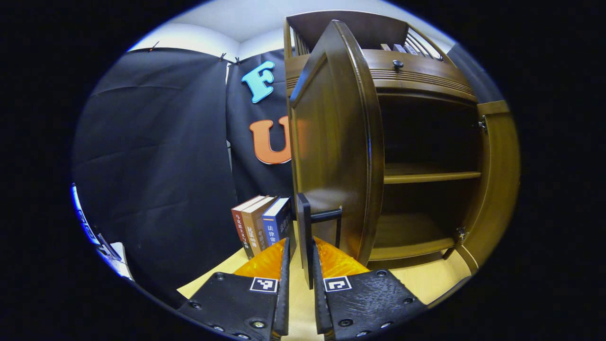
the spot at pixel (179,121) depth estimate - 50.6 centimeters
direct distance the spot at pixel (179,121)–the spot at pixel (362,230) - 82.3 centimeters
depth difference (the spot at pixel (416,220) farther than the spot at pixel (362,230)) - 36.0 centimeters
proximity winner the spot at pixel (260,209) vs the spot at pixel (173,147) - The spot at pixel (260,209)
